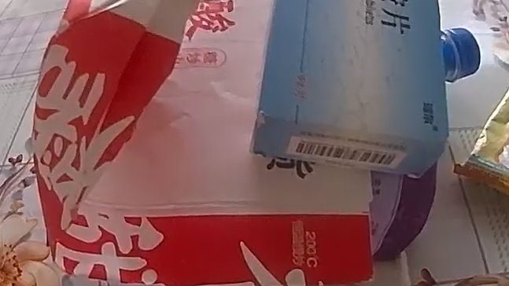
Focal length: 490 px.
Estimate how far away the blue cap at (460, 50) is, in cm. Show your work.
True size ≈ 3.1 cm
Edge pixels: (457, 27), (464, 78)
Size in the image = √((464 − 457)² + (78 − 27)²) = 51 px
Distance = focal length × true size ÷ size in the image = 490 × 3.1 ÷ 51 = 29.8 cm
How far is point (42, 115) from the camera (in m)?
0.124
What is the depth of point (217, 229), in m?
0.183
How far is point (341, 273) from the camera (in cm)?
18.4
